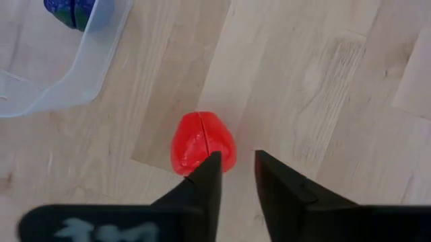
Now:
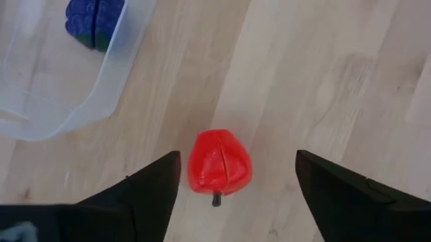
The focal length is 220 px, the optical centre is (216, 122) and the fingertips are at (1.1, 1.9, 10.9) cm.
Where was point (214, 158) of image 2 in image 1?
[198, 140]
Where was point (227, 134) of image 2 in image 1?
[212, 116]
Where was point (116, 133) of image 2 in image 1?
[99, 117]
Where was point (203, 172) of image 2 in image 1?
[185, 154]
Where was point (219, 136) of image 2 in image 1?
[203, 118]
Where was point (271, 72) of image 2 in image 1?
[258, 56]
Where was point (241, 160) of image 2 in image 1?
[224, 143]
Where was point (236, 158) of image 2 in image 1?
[220, 140]
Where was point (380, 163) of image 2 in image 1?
[365, 149]
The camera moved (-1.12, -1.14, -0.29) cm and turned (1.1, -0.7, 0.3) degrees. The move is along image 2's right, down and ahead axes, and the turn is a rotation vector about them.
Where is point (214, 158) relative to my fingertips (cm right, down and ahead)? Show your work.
Same point in image 1: (198, 140)
Lens distortion: small
With the camera's turn undone = (198, 140) rotated by (-1.1, 0.7, -0.3) degrees = (201, 144)
Disparity in y = 144 − 158 = -14 px
Pixels from centre = 144 − 122 = 22 px
Depth = (focal length × move down − pixels from centre × move ahead) ÷ disparity = (220 × (-1.14) − 22 × (-0.29)) ÷ (-14) = (-250.8 − (-6.38)) ÷ (-14) = -244.42 ÷ (-14) = 17.5 cm
Right of the camera = (x − centre x) × depth ÷ focal length = (214 − 216) × 17.5 ÷ 220 = -0.2 cm
Down from the camera = (y − centre y) × depth ÷ focal length = (158 − 122) × 17.5 ÷ 220 = 2.9 cm
Offset = (right, down, depth) − fingertips = (-0.2, 2.9, 17.5) − (1.1, 1.9, 10.9) = (-1.3, 1.0, 6.6) cm
Between the fingers? no
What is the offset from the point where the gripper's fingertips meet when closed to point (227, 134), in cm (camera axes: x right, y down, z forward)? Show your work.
Same point in image 1: (212, 116)
Lens distortion: small
With the camera's turn undone = (212, 116) rotated by (-1.1, 0.7, -0.3) degrees = (215, 120)
Disparity in y = 120 − 134 = -14 px
Pixels from centre = 120 − 122 = -2 px
Depth = (focal length × move down − pixels from centre × move ahead) ÷ disparity = (220 × (-1.14) − (-2) × (-0.29)) ÷ (-14) = (-250.8 − 0.58) ÷ (-14) = -251.38 ÷ (-14) = 18.0 cm
Right of the camera = (x − centre x) × depth ÷ focal length = (227 − 216) × 18.0 ÷ 220 = 0.9 cm
Down from the camera = (y − centre y) × depth ÷ focal length = (134 − 122) × 18.0 ÷ 220 = 1.0 cm
Offset = (right, down, depth) − fingertips = (0.9, 1.0, 18.0) − (1.1, 1.9, 10.9) = (-0.2, -0.9, 7.1) cm
Between the fingers? no
